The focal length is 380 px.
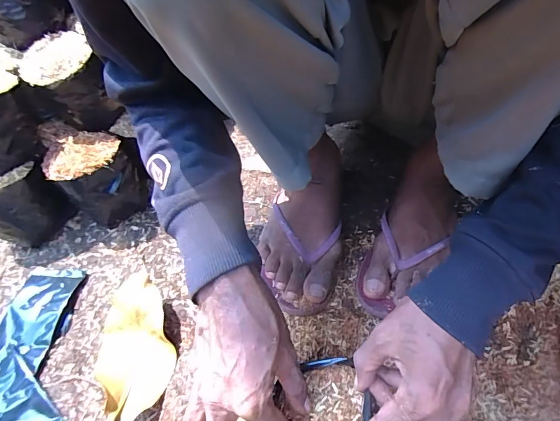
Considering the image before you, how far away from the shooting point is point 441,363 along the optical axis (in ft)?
0.862

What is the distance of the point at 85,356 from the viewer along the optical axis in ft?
1.601

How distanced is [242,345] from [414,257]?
0.264 metres

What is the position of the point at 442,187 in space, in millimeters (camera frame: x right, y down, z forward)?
(213, -30, 467)

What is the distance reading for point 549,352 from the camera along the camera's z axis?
394 mm

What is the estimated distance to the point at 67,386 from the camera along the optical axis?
469mm

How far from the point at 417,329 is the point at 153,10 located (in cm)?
26.8

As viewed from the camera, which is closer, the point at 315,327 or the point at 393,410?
the point at 393,410

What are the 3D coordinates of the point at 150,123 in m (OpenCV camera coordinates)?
(-0.112, -0.079, 0.352)

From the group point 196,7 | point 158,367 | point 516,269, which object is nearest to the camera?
point 196,7

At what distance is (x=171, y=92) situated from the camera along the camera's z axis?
33.7 centimetres

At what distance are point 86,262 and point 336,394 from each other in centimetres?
39.6

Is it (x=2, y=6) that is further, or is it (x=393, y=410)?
(x=2, y=6)

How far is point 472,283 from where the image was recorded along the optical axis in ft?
0.910

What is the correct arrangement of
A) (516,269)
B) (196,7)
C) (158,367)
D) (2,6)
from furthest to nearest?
1. (2,6)
2. (158,367)
3. (516,269)
4. (196,7)

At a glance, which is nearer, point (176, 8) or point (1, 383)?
point (176, 8)

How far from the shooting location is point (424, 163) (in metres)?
0.470

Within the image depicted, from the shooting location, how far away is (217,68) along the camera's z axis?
236mm

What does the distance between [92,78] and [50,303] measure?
0.290 meters

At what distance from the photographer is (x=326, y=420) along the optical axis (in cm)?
33.4

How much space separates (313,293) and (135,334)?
0.700 feet

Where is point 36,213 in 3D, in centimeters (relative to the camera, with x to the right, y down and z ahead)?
(-32.4, 0.1, 56.2)

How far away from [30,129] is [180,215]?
335 millimetres
